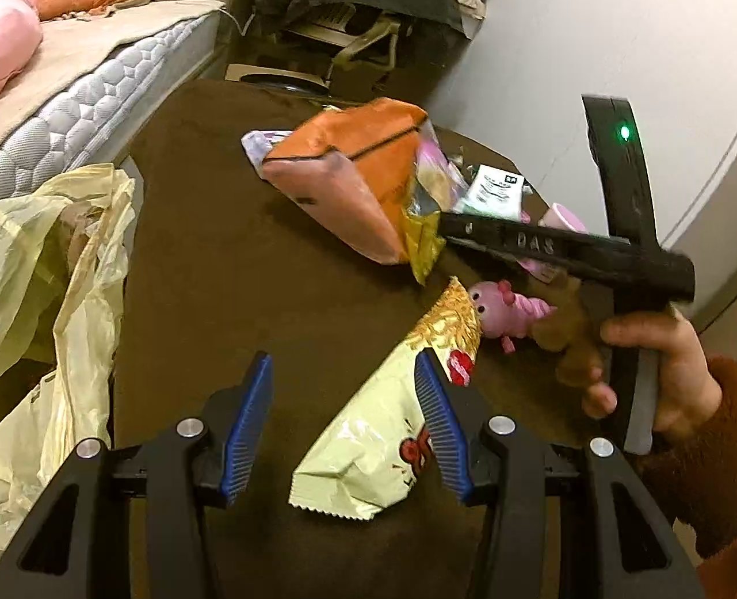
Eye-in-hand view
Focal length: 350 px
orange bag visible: yes
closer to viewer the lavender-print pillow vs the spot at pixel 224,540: not visible
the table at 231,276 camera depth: 18 centimetres
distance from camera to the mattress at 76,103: 27 centimetres
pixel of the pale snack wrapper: 392,426
